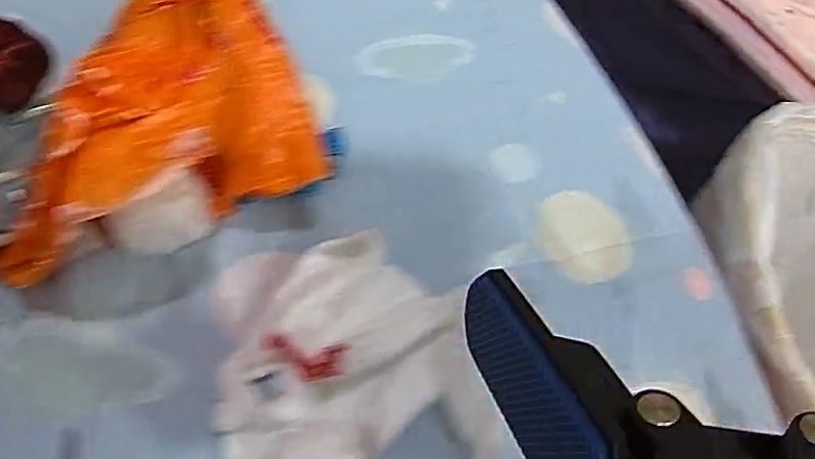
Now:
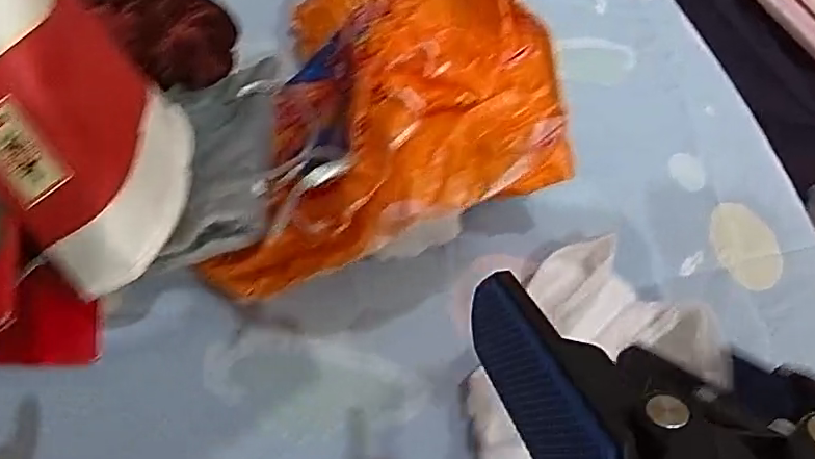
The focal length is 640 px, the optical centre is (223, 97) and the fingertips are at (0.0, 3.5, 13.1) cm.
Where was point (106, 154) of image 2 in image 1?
out of view
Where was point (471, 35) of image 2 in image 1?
[161, 55]
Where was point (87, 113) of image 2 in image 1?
out of view
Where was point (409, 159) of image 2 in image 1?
[75, 169]
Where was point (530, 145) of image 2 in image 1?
[183, 152]
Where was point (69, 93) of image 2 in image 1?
out of view
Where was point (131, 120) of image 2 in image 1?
out of view
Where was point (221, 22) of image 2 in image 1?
[32, 53]
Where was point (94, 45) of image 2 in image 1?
out of view
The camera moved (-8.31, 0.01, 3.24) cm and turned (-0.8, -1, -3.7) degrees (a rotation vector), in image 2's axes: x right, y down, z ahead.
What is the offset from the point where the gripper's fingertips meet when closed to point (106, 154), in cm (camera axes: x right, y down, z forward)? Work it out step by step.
In image 1: out of view, so can't triangulate
Depth ≈ 17.0 cm
Right of the camera = (x - centre x) × depth / focal length = (106 - 223) × 17.0 / 640 = -3.1 cm
Down from the camera = (y - centre y) × depth / focal length = (154 - 97) × 17.0 / 640 = 1.5 cm
Offset = (right, down, depth) - fingertips = (-3.1, 1.5, 17.0) - (0.0, 3.5, 13.1) = (-3.1, -2.0, 3.9) cm
If I closed now, would that point be between the fingertips? no
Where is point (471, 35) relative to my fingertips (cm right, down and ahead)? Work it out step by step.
In image 1: (161, 55)
Lens distortion: small
Corrected for the turn = (161, 55) rotated by (0.8, 1, 3.7) degrees = (175, 43)
Shift in x = 175 - 471 = -296 px
Pixels from centre = 175 - 223 = -48 px
Depth = (focal length × move right - pixels from centre × move ahead) / shift = (640 × (-8.31) - (-48) × 3.24) / (-296) = (-5318.4 - (-155.52)) / (-296) = -5162.88 / (-296) = 17.4 cm
Right of the camera ≈ 7.1 cm
Down from the camera ≈ -1.8 cm
Offset = (right, down, depth) - fingertips = (7.1, -1.8, 17.4) - (0.0, 3.5, 13.1) = (7.1, -5.3, 4.3) cm
If I closed now, would that point be between the fingertips? no
